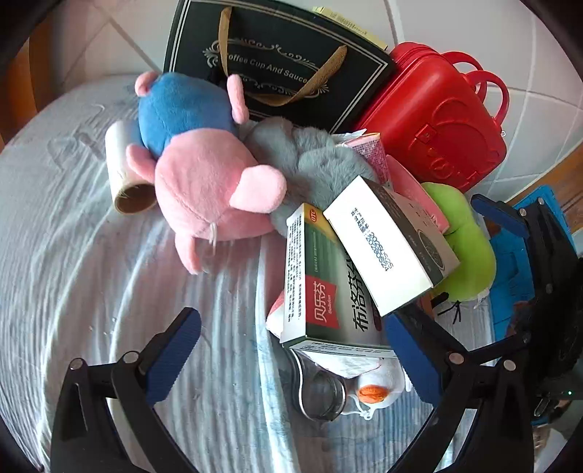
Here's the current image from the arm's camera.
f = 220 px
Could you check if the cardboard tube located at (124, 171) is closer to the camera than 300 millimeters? yep
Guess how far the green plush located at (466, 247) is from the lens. approximately 252 millimeters
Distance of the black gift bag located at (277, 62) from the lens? approximately 207 millimeters
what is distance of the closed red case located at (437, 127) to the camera approximately 233 millimeters
